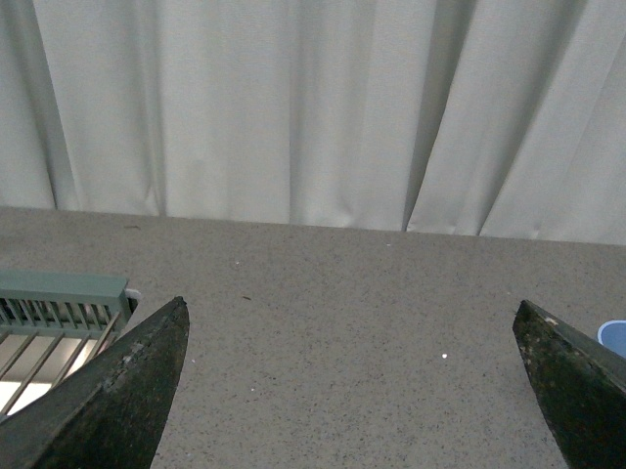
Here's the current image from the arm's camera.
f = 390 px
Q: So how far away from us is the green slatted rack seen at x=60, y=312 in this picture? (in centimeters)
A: 48.3 cm or so.
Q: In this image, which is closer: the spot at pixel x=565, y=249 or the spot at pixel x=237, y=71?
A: Looks like the spot at pixel x=237, y=71.
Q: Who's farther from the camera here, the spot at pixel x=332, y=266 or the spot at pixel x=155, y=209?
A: The spot at pixel x=155, y=209 sits farther back.
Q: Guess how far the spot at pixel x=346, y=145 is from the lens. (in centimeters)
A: It's roughly 57.9 cm from the lens.
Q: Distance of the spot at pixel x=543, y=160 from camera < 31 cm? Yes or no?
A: No.
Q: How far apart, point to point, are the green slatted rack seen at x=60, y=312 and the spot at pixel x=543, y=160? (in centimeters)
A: Best guess: 68.9 cm.
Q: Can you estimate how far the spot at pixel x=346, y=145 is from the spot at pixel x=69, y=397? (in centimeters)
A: Approximately 54.8 cm.
